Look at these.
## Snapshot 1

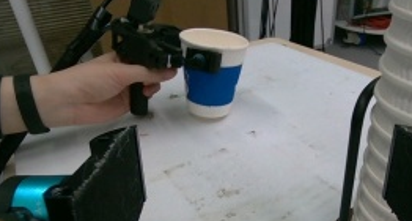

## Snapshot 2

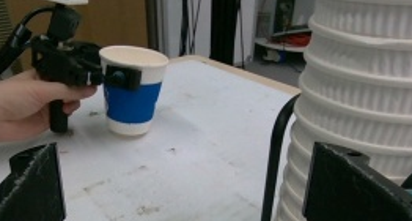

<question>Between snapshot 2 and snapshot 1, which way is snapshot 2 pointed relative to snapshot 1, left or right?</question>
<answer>Right.</answer>
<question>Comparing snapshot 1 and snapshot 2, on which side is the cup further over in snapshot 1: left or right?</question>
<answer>Right.</answer>
